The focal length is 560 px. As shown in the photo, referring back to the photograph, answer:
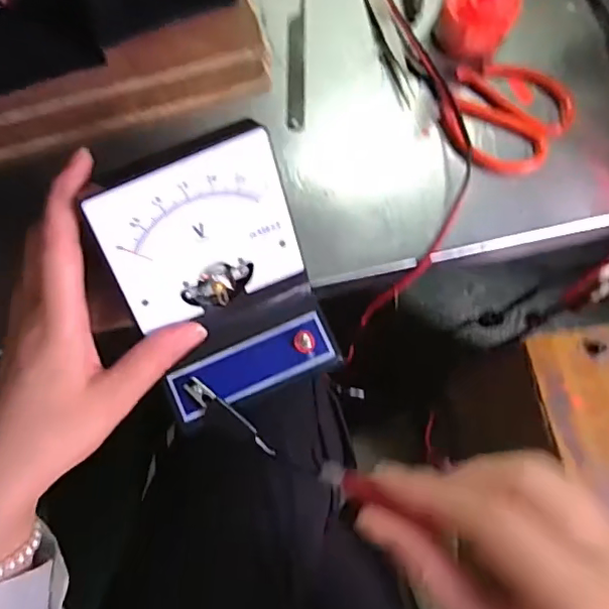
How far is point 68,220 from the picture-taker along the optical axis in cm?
24.8

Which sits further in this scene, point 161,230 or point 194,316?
point 194,316

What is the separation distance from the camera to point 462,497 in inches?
9.40

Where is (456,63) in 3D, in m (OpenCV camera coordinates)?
(0.096, -0.164, 0.393)

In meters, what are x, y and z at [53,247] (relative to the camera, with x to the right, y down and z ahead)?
(-0.120, -0.027, 0.247)

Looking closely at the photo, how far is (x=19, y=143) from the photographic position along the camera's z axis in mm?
337

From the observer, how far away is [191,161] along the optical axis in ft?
0.83

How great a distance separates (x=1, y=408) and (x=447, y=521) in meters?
0.20

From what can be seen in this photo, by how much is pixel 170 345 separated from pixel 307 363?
0.242 ft

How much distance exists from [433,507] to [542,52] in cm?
36.9

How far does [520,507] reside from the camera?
0.23 meters

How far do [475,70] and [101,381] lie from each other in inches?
12.33

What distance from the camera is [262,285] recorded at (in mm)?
298

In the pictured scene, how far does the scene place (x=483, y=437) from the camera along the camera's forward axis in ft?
1.84

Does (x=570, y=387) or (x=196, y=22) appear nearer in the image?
(x=196, y=22)

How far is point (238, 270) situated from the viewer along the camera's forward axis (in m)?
0.29

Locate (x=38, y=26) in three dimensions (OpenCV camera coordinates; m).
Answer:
(-0.170, -0.176, 0.324)

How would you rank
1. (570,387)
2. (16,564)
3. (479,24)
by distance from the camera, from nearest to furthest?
(16,564), (479,24), (570,387)

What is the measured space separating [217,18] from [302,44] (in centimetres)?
6.2

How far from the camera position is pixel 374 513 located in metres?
0.25

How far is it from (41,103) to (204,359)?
208 millimetres

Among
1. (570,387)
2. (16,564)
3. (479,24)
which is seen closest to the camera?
(16,564)

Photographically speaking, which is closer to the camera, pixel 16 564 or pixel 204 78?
pixel 16 564
